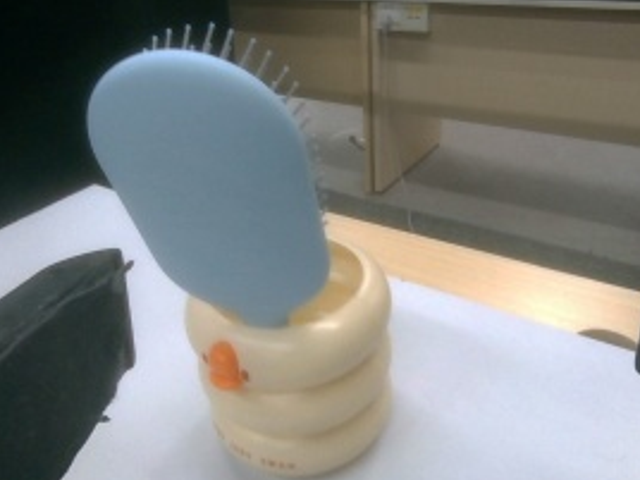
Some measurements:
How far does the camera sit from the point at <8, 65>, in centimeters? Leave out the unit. 117.4
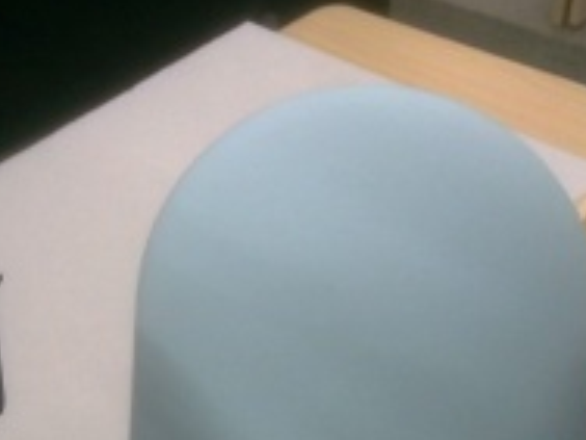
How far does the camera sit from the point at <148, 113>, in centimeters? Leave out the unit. 49.4
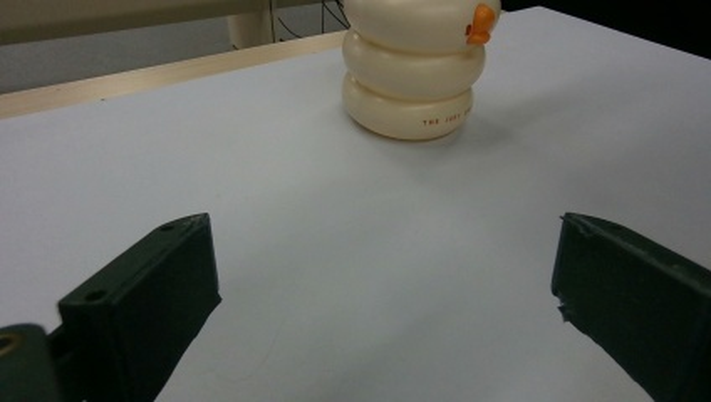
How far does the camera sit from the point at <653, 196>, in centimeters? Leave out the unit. 24.8
